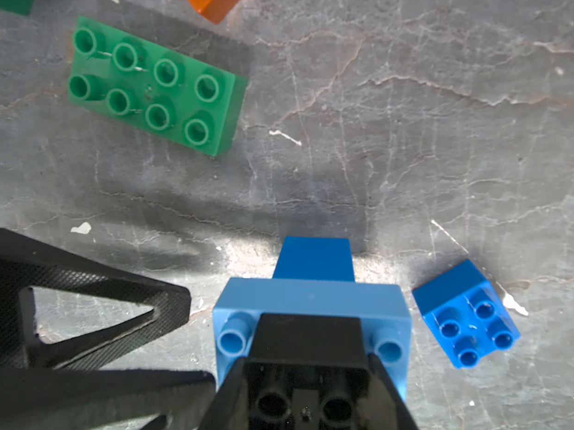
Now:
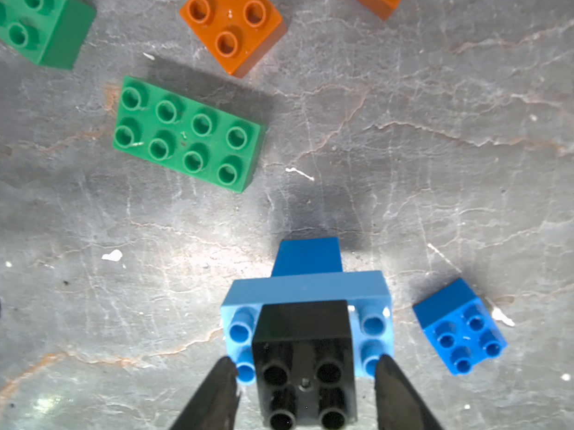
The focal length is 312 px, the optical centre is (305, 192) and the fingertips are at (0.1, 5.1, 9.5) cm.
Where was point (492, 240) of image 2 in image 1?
[505, 217]
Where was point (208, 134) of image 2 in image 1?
[174, 84]
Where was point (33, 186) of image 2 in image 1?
out of view
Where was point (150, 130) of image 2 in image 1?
[107, 79]
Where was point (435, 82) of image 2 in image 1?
[443, 27]
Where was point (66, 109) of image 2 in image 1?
[24, 62]
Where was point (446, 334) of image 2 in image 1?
[450, 322]
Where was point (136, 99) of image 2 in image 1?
[90, 42]
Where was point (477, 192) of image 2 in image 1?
[489, 160]
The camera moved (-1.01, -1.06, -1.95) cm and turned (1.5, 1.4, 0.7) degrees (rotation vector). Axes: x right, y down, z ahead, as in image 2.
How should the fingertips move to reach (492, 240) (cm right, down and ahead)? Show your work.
Same point in image 1: (505, 217)
Lens distortion: small, but non-square pixels can throw off triangulation
Depth by eye ≈ 16.5 cm
Right of the camera = (x - centre x) · depth / focal length = (492 - 305) · 16.5 / 312 = 9.9 cm
Down from the camera = (y - centre y) · depth / focal length = (240 - 192) · 16.5 / 312 = 2.5 cm
Offset = (right, down, depth) - fingertips = (9.9, 2.5, 16.5) - (0.1, 5.1, 9.5) = (9.8, -2.6, 7.0) cm
Would the fingertips close on that exact spot? no
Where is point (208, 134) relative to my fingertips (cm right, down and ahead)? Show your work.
Same point in image 1: (174, 84)
Lens distortion: small
With the camera's turn undone = (174, 84) rotated by (-1.5, -1.4, -0.7) degrees = (165, 94)
Shift in x = 165 - 208 = -43 px
Pixels from centre = 165 - 305 = -140 px
Depth = (focal length · move right - pixels from centre · move ahead) / shift = (312 · (-1.01) - (-140) · (-1.95)) / (-43) = (-315.12 - 273) / (-43) = -588.12 / (-43) = 13.7 cm
Right of the camera ≈ -4.3 cm
Down from the camera ≈ -2.4 cm
Offset = (right, down, depth) - fingertips = (-4.3, -2.4, 13.7) - (0.1, 5.1, 9.5) = (-4.4, -7.5, 4.2) cm
Would the fingertips close on that exact spot? no
